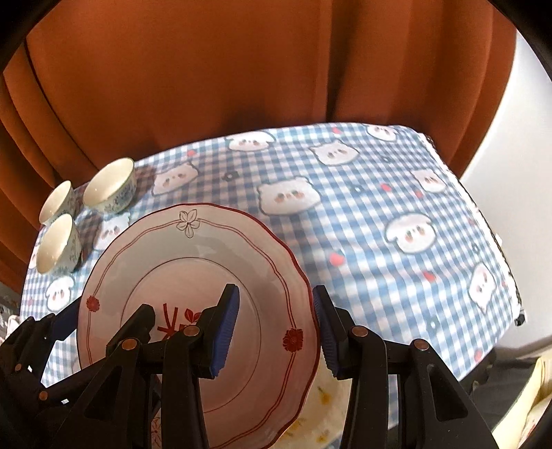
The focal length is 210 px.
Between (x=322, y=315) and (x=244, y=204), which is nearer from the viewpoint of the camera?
(x=322, y=315)

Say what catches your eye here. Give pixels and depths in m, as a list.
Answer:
- blue checked tablecloth [380, 214]: 0.322 m

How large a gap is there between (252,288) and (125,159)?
0.385m

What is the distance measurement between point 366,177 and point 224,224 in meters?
0.332

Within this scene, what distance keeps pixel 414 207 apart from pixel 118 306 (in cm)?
44.8

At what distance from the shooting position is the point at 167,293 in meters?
0.139

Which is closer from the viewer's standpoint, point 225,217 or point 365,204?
point 225,217

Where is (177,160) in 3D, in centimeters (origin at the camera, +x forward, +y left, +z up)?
(41.5, 21.5, 17.0)

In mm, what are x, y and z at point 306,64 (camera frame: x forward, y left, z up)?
(316, -64, 342)

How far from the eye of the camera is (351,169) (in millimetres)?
382

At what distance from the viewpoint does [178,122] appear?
15.10 inches

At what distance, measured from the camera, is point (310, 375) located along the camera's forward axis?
0.086 m

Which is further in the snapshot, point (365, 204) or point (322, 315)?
point (365, 204)

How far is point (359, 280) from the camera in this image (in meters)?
0.262

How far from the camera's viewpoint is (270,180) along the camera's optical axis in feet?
1.197

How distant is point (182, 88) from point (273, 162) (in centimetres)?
24.7

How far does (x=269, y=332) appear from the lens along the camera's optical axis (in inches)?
4.46

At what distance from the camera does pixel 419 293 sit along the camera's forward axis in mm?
244
